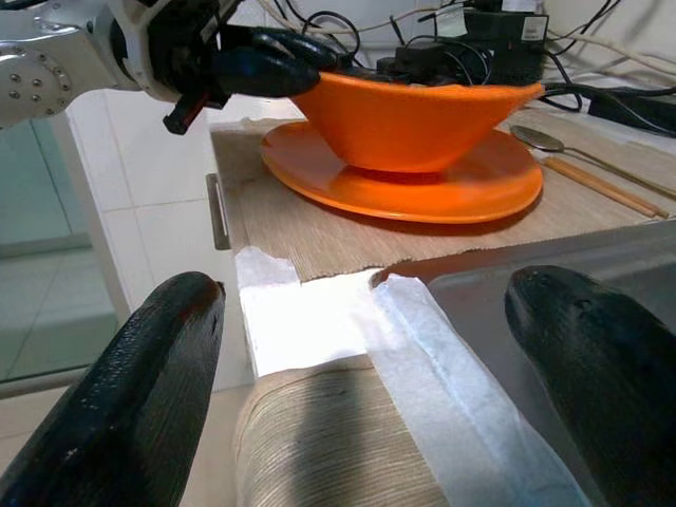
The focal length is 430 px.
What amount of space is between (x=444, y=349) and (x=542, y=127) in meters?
0.417

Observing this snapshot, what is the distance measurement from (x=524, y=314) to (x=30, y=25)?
0.317 meters

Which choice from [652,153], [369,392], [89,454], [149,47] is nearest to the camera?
[89,454]

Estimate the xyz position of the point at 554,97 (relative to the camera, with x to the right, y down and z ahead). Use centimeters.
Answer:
(29.5, -20.4, 57.4)

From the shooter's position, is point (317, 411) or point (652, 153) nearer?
point (317, 411)

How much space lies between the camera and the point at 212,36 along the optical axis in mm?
268

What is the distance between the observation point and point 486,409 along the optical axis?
0.140m

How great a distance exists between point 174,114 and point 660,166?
414mm

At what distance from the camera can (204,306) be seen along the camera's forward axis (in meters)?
0.087

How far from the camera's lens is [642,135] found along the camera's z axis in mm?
473

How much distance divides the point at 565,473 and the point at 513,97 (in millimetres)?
202

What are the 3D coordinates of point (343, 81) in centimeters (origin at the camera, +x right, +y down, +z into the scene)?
(0.4, -9.6, 24.5)

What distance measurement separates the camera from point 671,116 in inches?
18.56

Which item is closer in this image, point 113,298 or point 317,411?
point 317,411

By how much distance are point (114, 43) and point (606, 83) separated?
0.624m

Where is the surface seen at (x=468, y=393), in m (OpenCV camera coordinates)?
(0.045, 0.050, 0.145)

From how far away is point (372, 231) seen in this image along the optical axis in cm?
26.0

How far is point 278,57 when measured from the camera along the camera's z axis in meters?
0.251

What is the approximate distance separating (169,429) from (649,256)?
0.290m

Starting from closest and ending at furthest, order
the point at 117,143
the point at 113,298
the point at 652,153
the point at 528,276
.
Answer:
1. the point at 528,276
2. the point at 652,153
3. the point at 117,143
4. the point at 113,298

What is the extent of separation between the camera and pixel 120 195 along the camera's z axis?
0.833 m

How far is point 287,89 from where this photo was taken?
25.3cm

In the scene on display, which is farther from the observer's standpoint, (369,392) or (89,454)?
(369,392)
